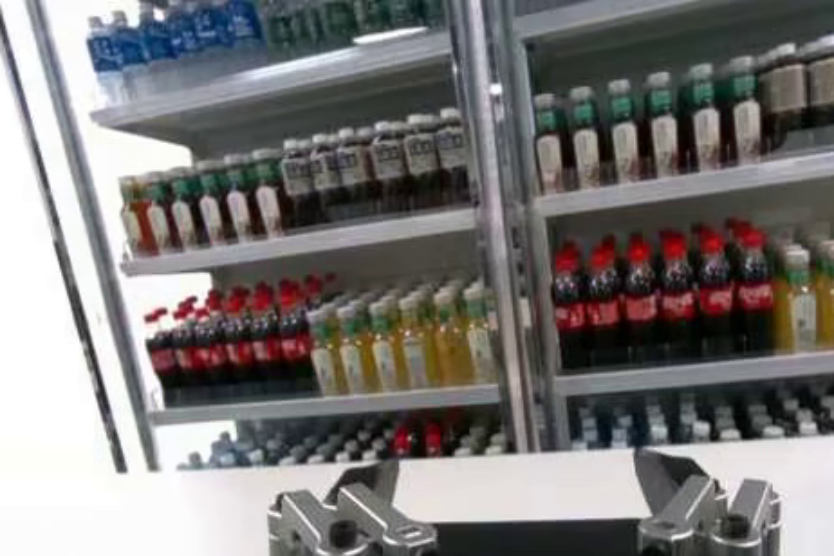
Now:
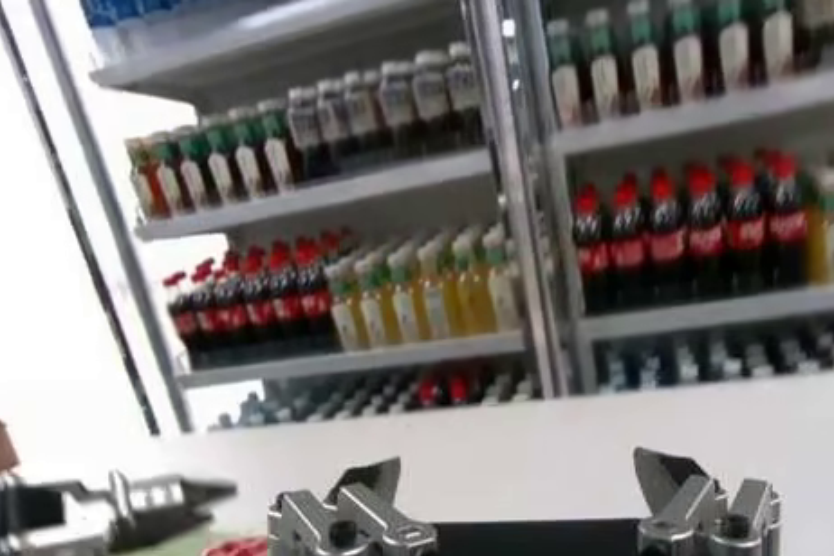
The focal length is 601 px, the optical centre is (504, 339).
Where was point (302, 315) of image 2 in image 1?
[282, 357]
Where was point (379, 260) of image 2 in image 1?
[362, 307]
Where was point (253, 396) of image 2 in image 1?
[225, 436]
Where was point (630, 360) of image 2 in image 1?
[603, 417]
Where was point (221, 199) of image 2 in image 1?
[209, 240]
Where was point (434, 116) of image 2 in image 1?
[423, 173]
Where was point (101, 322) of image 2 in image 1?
[77, 355]
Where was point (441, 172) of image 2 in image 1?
[427, 226]
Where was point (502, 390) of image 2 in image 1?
[476, 442]
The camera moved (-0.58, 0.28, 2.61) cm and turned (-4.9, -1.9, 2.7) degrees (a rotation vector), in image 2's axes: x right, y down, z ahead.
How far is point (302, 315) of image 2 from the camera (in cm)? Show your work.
Same point in image 1: (282, 357)
Lens distortion: small
Corrected for the turn = (282, 357) rotated by (4.9, 1.9, -2.7) degrees = (304, 316)
Disparity in x = 304 - 302 = 2 px, too small to triangulate
Depth by eye: about 134.1 cm
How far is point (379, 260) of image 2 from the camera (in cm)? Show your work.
Same point in image 1: (362, 307)
Lens distortion: small
Corrected for the turn = (362, 307) rotated by (4.9, 1.9, -2.7) degrees = (379, 262)
Disparity in y = 262 - 260 = 2 px, too small to triangulate
Depth by eye: about 130.1 cm
